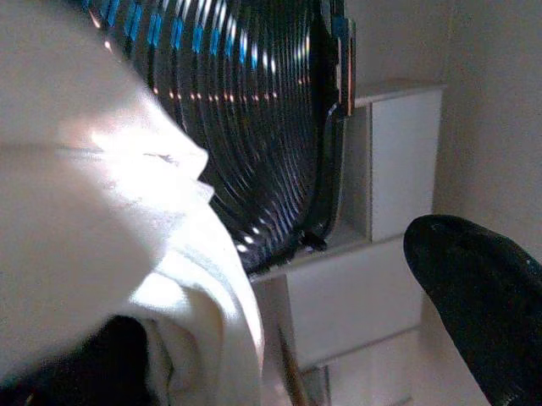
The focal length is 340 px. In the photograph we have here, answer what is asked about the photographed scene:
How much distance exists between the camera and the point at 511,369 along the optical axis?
2.53 inches

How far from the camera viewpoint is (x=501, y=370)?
0.217 ft

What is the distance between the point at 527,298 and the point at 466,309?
1.3cm

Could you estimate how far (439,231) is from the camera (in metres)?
0.084

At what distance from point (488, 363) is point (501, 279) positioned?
0.017 metres

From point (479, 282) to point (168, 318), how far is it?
6.8cm

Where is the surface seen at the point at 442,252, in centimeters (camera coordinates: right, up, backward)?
(4.1, -1.3, -8.2)

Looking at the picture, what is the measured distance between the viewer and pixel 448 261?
7.9 centimetres

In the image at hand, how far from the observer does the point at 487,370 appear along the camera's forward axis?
0.069 meters

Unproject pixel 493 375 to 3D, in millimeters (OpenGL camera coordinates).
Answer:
(44, -35, -68)

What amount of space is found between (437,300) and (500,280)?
20 mm

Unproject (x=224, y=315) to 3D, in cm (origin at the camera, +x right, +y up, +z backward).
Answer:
(-1.0, -2.6, -7.7)

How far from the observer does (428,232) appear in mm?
88

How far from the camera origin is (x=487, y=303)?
0.069m

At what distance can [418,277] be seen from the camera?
3.62 inches

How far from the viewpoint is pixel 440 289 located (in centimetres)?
8.2
